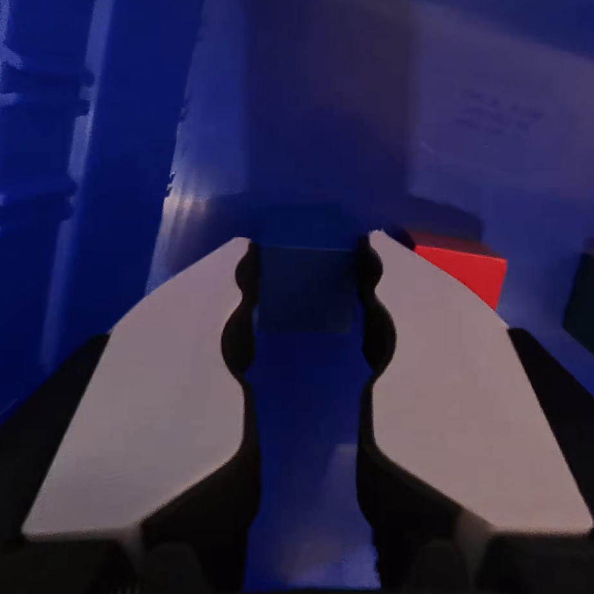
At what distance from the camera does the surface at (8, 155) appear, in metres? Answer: 0.091 m
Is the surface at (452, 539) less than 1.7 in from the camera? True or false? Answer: false
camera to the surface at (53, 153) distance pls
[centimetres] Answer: 10.3 cm
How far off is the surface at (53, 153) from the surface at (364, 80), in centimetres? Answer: 8.9 cm
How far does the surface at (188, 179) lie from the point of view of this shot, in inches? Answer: 6.3 in
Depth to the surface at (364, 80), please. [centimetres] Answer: 14.8 cm
